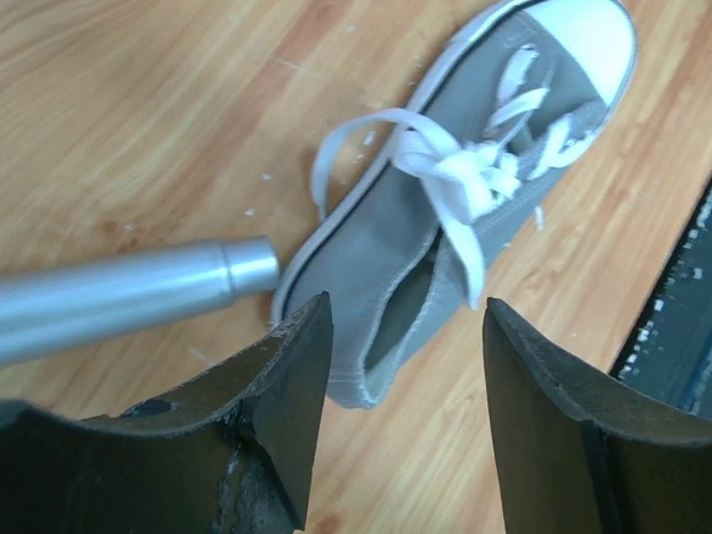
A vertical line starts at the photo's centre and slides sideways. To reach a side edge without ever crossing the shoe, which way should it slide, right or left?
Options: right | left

left

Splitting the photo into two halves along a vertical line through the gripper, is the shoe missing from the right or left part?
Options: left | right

left

